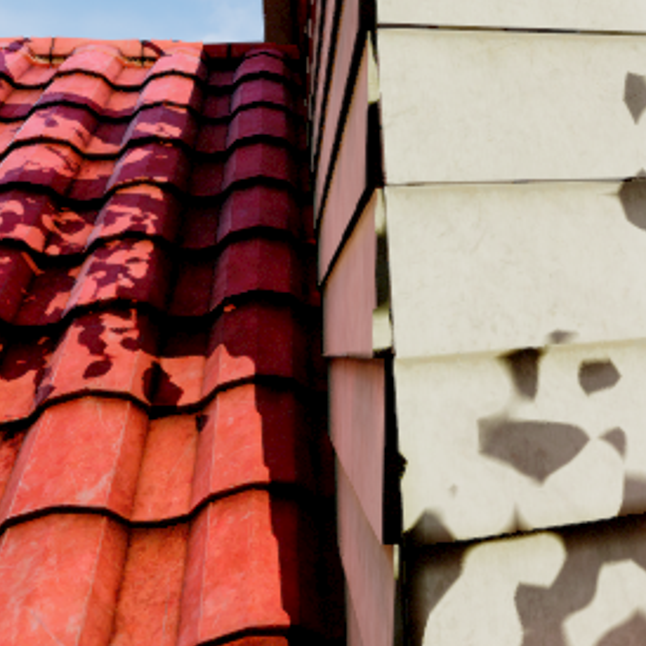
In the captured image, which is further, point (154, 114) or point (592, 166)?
point (154, 114)

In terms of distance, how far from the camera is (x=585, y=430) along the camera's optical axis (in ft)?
3.60

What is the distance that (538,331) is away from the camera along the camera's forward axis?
1092 mm

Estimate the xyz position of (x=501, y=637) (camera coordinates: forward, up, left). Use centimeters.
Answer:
(108, -42, -25)

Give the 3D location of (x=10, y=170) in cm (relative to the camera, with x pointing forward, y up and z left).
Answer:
(366, 71, 134)

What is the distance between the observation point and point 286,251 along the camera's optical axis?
3.23 metres

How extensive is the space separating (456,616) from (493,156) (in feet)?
2.11

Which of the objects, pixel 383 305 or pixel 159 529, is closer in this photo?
pixel 383 305

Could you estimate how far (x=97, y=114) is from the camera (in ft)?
13.9

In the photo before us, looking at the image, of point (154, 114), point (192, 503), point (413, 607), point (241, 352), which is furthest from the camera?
point (154, 114)

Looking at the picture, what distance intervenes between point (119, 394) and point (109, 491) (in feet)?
1.20

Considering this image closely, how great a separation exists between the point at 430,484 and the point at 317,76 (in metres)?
1.99

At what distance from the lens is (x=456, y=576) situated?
42.9 inches

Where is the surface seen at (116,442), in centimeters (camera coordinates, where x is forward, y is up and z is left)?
(252, -33, 58)

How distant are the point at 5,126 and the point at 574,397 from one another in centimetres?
384

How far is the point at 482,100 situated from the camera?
43.6 inches

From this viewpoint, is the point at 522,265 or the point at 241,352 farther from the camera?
the point at 241,352

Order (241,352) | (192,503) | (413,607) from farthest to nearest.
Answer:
1. (241,352)
2. (192,503)
3. (413,607)

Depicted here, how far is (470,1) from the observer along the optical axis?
3.63ft

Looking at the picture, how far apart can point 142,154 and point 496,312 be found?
3.03 m

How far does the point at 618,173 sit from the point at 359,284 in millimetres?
495

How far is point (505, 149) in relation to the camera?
43.4 inches

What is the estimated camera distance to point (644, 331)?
110cm
